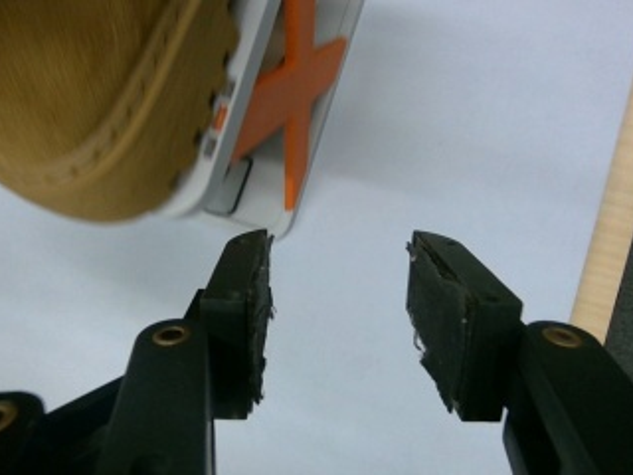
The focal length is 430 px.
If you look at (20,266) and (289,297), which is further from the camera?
(20,266)

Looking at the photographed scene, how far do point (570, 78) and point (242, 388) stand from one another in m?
0.357

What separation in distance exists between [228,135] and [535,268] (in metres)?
0.255

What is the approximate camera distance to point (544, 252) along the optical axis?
1.068 ft

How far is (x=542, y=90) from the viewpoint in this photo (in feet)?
1.090

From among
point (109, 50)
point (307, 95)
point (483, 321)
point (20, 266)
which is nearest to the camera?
point (483, 321)

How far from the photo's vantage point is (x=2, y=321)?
1.269 ft

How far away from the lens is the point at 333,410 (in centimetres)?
33.7

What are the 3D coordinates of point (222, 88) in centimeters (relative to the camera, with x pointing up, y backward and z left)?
(6.3, -18.0, 4.0)

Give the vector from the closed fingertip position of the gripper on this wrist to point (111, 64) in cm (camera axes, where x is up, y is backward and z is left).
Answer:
(6.6, -2.6, 7.2)

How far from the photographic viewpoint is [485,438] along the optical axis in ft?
1.054

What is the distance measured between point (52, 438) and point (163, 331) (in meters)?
0.021

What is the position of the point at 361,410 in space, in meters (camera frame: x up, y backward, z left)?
(-0.135, -0.334, -0.034)

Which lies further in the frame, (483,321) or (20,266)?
(20,266)

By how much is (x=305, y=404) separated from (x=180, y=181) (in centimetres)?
23.0

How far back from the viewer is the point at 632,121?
32.8 centimetres

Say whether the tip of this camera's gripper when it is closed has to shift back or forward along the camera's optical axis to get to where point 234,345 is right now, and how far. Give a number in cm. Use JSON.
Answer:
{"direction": "back", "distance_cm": 3.6}

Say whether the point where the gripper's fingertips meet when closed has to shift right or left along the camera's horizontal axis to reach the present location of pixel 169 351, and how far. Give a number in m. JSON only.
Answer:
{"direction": "left", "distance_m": 0.028}

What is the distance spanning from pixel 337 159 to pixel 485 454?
25.1 centimetres

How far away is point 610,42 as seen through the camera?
328 mm

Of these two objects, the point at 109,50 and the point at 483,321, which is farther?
the point at 109,50

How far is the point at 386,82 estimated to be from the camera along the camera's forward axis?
349mm

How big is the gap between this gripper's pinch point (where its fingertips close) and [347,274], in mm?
232

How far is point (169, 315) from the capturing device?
1.191ft

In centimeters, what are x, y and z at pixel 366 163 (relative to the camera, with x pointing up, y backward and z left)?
(5.9, -34.6, -4.0)

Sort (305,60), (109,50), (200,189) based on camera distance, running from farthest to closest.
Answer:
(305,60) → (200,189) → (109,50)

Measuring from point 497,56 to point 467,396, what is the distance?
0.331 metres
